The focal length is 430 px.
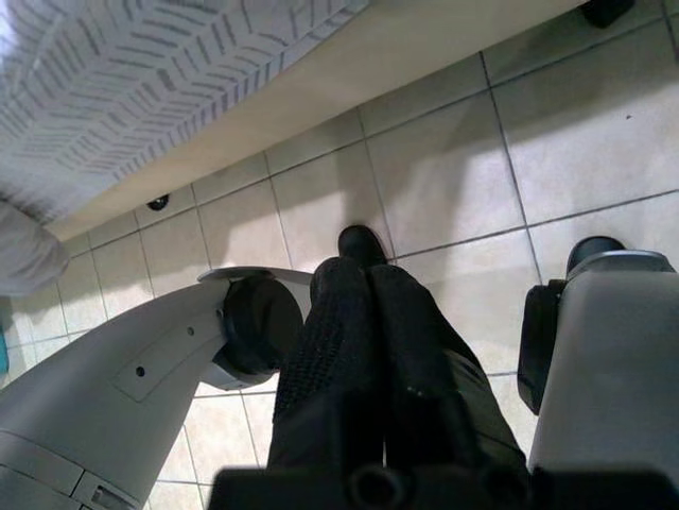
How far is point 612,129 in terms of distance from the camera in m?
0.496

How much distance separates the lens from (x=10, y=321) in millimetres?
1289

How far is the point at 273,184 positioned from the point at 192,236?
22.8 cm

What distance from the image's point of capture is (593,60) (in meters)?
0.496

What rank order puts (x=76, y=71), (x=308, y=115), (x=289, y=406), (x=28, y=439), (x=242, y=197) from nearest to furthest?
(x=289, y=406) → (x=28, y=439) → (x=76, y=71) → (x=308, y=115) → (x=242, y=197)

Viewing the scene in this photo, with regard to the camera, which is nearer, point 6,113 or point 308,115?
point 6,113

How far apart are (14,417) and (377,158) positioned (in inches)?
21.18

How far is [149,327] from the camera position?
24.9 centimetres

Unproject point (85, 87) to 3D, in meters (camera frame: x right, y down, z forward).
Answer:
(-0.200, -0.128, 0.330)

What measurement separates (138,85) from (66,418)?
0.260 metres

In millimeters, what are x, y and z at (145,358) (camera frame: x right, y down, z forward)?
(-107, 60, 233)

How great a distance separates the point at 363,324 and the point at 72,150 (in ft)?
1.512

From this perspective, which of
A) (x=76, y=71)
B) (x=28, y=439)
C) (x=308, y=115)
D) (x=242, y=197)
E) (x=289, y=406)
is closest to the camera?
(x=289, y=406)

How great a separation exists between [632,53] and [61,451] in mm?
623

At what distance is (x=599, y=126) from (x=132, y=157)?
0.544 m

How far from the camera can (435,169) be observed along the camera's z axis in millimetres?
599

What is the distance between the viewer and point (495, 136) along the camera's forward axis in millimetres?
558

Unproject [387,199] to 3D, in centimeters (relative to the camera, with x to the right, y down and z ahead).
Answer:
(7.2, -7.7, 63.7)

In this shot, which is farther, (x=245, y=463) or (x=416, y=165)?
(x=245, y=463)

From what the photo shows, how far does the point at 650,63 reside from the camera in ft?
1.544

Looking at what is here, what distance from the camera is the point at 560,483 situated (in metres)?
0.049

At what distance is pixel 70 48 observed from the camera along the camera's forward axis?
0.286 m

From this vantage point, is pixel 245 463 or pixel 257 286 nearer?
pixel 257 286
